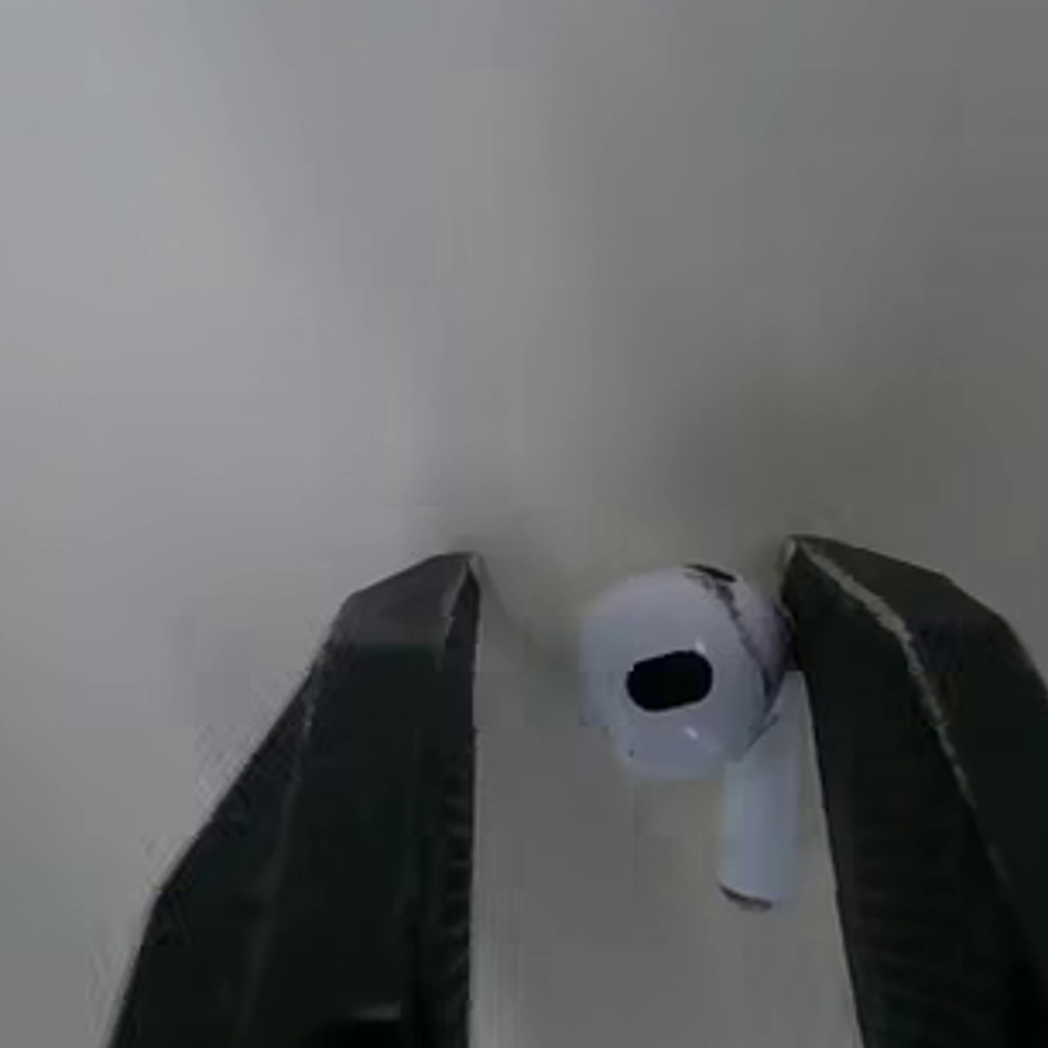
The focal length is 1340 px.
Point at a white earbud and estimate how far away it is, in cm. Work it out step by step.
Location: (696, 693)
Opposite edges: (655, 777), (787, 668)
Size in the image = √((787 − 655)² + (777 − 668)²) = 171 px
Physical size ≈ 1.3 cm
Depth = focal length × physical size / size in the image = 1340 × 1.3 / 171 = 10.2 cm
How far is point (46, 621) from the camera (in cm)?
11.1
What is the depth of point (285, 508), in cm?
10.4
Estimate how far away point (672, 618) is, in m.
0.095
